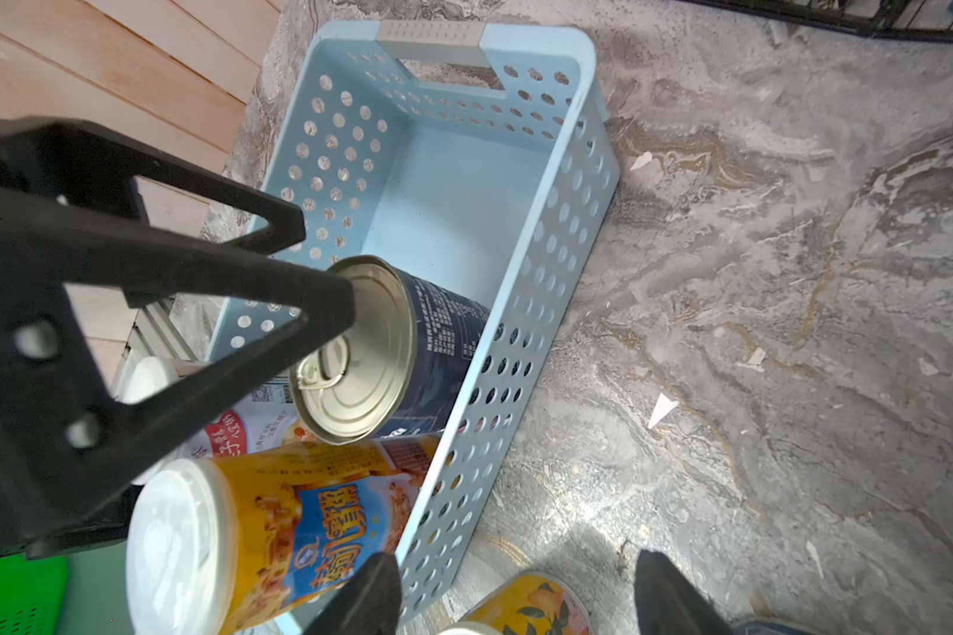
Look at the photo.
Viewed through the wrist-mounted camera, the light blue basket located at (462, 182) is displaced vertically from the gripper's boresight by 6.0 cm up.
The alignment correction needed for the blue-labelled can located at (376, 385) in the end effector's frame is 5.9 cm to the left and 0.5 cm up.
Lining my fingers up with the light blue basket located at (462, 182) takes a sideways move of 4.5 cm to the left.
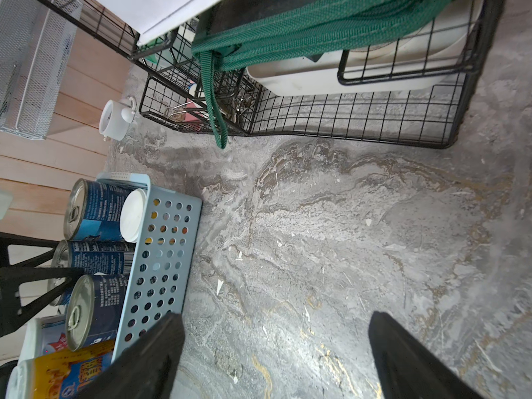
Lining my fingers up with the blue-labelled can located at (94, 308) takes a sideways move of 20.1 cm to the left.
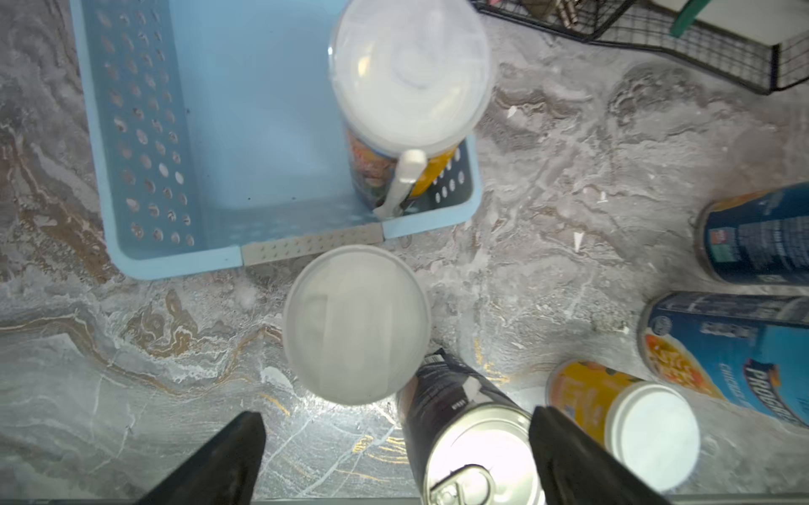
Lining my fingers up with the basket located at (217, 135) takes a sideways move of 14.9 cm to the left.
